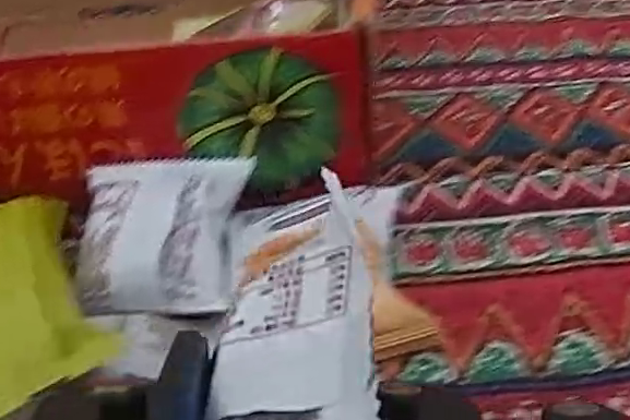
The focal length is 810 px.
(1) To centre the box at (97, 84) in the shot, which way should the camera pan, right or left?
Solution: left
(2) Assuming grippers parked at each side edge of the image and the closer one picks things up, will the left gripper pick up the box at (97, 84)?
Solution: yes
